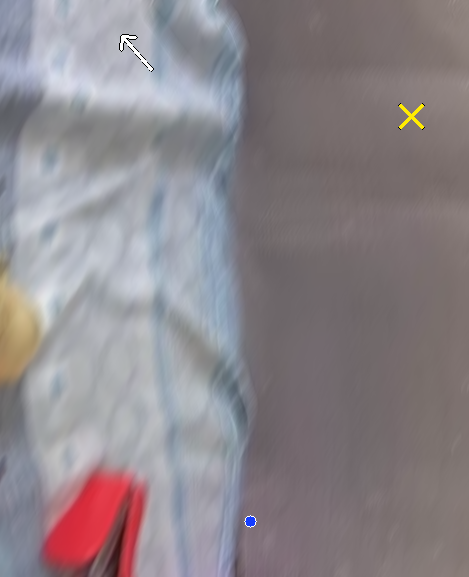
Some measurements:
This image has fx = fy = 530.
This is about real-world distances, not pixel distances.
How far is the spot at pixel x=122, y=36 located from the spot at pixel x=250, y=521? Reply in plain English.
The distance from the spot at pixel x=122, y=36 to the spot at pixel x=250, y=521 is 410 mm.
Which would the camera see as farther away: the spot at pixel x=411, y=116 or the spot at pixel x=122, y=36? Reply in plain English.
Depth comparison of the spot at pixel x=411, y=116 and the spot at pixel x=122, y=36: the farther is the spot at pixel x=411, y=116.
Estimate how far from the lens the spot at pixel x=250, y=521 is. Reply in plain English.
In camera coordinates, the spot at pixel x=250, y=521 has a depth of 461 mm.
